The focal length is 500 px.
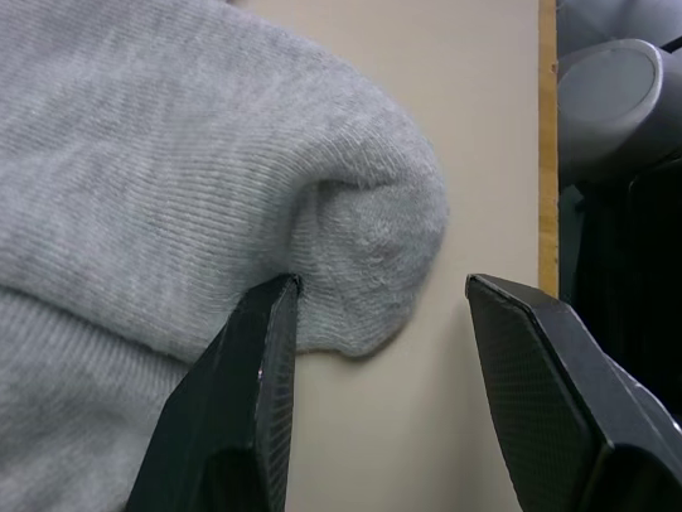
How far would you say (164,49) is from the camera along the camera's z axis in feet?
0.34

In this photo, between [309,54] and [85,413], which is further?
[309,54]

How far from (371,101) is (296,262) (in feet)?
0.12

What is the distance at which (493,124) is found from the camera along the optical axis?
0.11 meters

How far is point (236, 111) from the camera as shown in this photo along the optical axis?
0.10 m

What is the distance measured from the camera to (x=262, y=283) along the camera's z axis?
3.81 inches

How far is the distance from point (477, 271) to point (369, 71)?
47 mm

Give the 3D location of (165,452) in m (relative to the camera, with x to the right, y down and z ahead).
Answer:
(-0.022, 0.024, 0.061)

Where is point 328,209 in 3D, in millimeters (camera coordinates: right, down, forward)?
(-3, -9, 98)

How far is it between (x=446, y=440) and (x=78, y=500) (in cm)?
6.5

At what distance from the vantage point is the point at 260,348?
0.251ft

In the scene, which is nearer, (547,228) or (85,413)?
(85,413)

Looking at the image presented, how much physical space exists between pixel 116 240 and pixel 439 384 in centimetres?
6.6

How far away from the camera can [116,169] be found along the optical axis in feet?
0.30

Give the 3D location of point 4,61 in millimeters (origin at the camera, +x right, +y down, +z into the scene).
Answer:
(-66, -38, 95)

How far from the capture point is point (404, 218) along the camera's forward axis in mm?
100

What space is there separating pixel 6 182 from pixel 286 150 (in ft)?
0.16

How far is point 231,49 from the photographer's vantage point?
0.348ft

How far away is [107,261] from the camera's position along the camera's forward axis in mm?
81

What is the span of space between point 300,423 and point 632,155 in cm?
31.8
